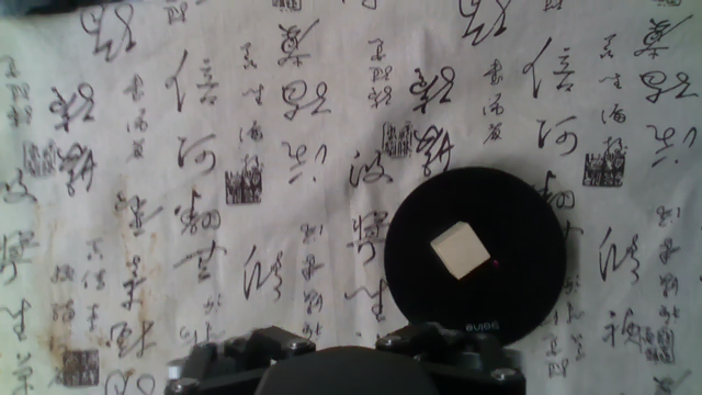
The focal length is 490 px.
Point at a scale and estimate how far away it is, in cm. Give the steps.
Position in the image: (516, 296)
Edges: (388, 230), (564, 272)
Apparent size = √((564 − 388)² + (272 − 230)²) = 181 px
Actual size ≈ 14.8 cm
Depth = focal length × actual size ÷ apparent size = 490 × 14.8 ÷ 181 = 40.1 cm
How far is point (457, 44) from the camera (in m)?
0.415
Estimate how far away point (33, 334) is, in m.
0.421
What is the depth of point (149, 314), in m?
0.422
